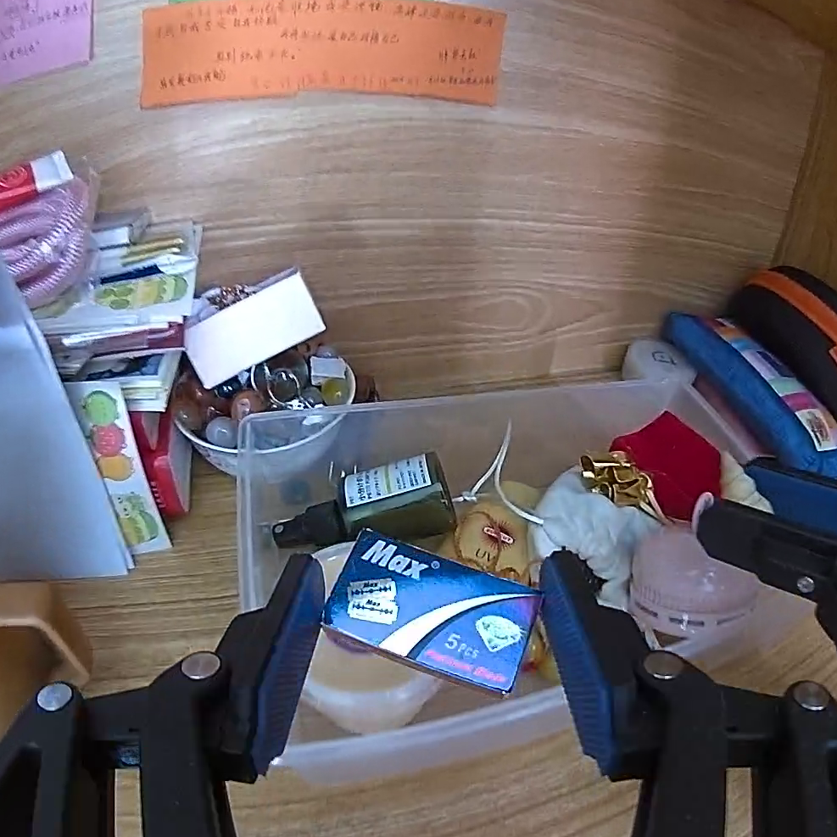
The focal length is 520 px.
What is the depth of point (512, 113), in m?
0.280
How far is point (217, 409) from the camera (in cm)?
26.1
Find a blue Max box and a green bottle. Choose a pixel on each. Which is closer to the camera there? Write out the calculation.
Blue Max box: pixel (426, 611), depth: about 11.5 cm
Green bottle: pixel (403, 499), depth: about 24.1 cm
Depths: 11.5 < 24.1
Closer: blue Max box
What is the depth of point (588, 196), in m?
0.334
